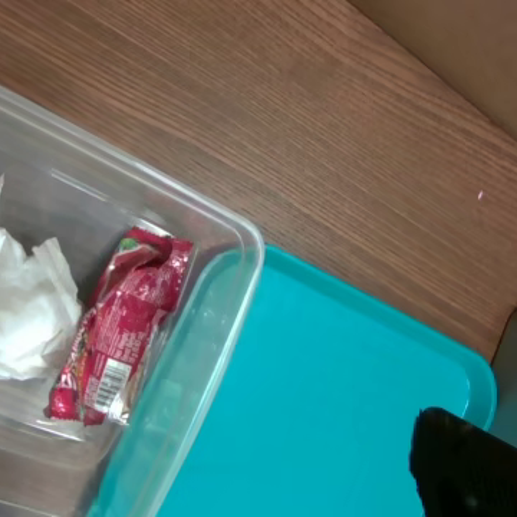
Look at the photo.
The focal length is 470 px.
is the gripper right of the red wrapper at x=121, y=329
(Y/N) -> Y
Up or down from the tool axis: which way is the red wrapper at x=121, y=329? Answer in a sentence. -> In the gripper frame, the vertical direction toward the red wrapper at x=121, y=329 is down.
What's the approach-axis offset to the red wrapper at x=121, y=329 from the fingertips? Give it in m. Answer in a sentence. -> The forward distance from the fingertips along the gripper's axis to the red wrapper at x=121, y=329 is 0.180m.
